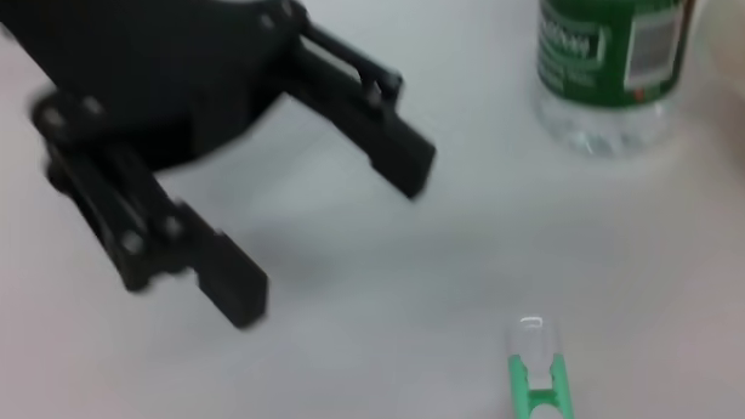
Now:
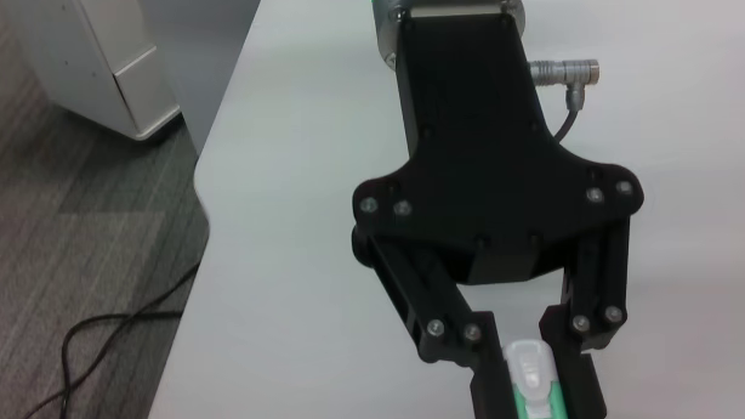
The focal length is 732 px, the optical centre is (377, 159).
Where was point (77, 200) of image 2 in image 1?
out of view
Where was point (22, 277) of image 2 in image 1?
out of view
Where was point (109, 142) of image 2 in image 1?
out of view
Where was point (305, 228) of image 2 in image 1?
out of view
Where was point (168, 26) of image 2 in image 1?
out of view
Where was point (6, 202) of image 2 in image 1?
out of view
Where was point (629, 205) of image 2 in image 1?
moved
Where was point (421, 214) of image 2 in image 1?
moved
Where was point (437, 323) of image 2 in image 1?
moved
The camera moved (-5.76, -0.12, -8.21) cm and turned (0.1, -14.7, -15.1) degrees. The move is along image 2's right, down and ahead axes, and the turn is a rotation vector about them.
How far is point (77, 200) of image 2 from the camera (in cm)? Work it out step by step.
In image 1: out of view, so can't triangulate
Estimated depth ≈ 181.2 cm
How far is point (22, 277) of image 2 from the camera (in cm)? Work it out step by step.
In image 1: out of view, so can't triangulate
Estimated depth ≈ 164.8 cm
